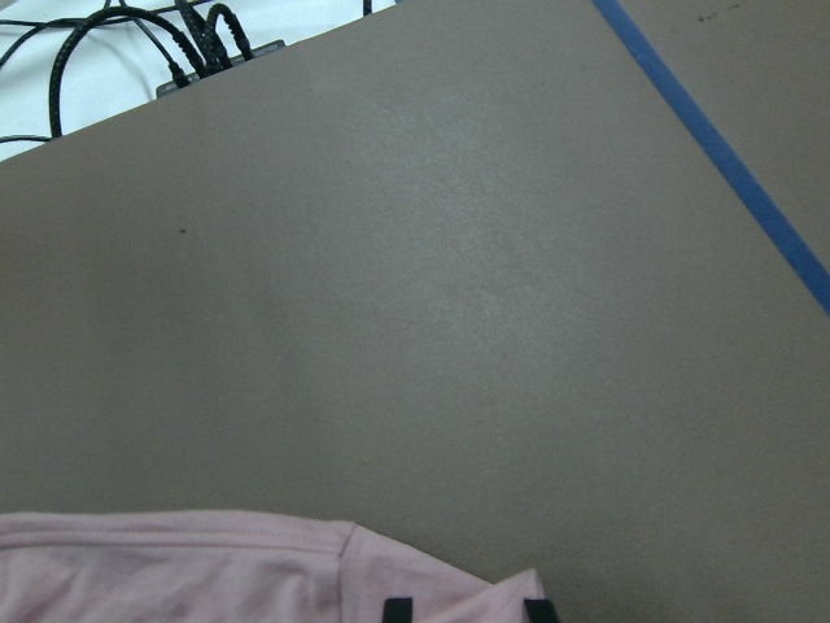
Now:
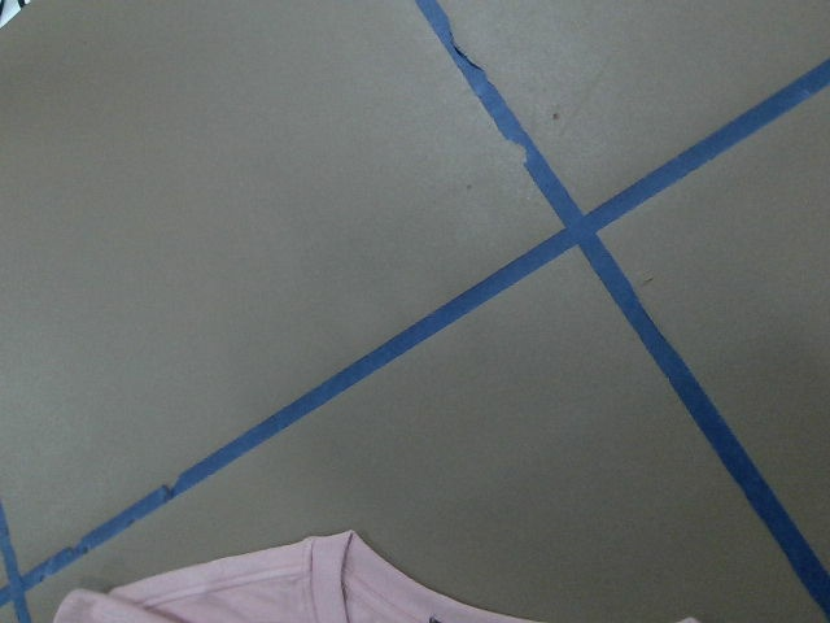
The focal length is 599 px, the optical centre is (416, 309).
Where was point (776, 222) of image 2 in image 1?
out of view
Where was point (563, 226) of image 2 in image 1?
out of view
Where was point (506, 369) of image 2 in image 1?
out of view
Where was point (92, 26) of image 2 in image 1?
[198, 204]
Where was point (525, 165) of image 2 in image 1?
out of view
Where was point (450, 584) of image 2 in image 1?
out of view
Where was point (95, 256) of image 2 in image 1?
out of view
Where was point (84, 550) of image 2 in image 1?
out of view
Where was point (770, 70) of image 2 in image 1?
out of view
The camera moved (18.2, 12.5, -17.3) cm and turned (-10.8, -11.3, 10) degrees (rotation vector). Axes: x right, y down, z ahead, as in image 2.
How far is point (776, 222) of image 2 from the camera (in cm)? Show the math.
Same point in image 1: out of view, so can't triangulate
Depth by eye ≈ 25.8 cm
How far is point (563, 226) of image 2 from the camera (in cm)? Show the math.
Same point in image 1: out of view, so can't triangulate
Depth by eye ≈ 28.9 cm
